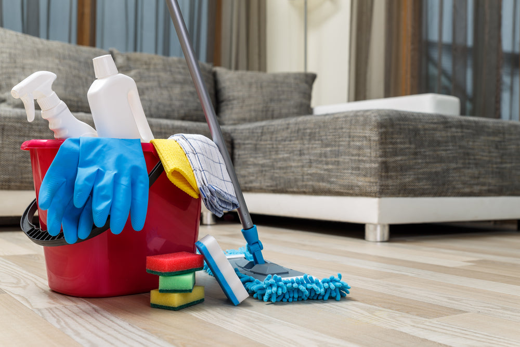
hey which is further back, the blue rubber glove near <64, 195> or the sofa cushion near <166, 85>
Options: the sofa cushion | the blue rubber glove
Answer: the sofa cushion
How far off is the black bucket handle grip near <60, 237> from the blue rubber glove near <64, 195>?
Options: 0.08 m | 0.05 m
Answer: 0.08 m
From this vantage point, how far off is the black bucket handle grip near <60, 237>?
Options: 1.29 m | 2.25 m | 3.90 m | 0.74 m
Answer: 1.29 m
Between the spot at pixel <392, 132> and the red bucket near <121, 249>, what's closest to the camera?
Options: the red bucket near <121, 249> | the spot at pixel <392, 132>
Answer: the red bucket near <121, 249>
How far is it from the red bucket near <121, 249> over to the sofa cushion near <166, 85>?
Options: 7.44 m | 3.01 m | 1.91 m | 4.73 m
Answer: 1.91 m
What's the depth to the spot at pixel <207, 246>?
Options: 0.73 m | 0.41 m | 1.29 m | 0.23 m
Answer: 1.29 m
